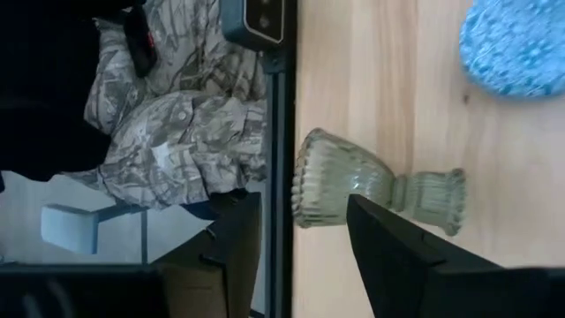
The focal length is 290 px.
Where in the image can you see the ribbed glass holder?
(371,187)

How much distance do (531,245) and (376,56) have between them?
0.148 metres

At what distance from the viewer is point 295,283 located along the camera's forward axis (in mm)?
255

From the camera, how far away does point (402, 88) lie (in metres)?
0.195

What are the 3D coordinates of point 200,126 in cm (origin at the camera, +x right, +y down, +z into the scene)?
(-15.0, -5.8, 53.2)

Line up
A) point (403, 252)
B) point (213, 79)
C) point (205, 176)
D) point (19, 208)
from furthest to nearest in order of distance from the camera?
point (19, 208)
point (213, 79)
point (205, 176)
point (403, 252)

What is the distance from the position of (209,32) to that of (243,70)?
9.4 centimetres

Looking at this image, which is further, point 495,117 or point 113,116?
point 113,116

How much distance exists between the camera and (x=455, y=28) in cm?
17.5

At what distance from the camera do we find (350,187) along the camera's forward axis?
16.5 centimetres

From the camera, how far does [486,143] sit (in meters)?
0.168

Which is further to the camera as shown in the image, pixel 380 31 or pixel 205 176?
pixel 205 176

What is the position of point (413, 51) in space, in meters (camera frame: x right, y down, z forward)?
(0.088, -0.071, 0.190)

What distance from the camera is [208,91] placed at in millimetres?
599

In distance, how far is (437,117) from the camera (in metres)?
0.183

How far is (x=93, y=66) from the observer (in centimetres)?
59.3

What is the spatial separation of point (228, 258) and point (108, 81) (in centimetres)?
65.8
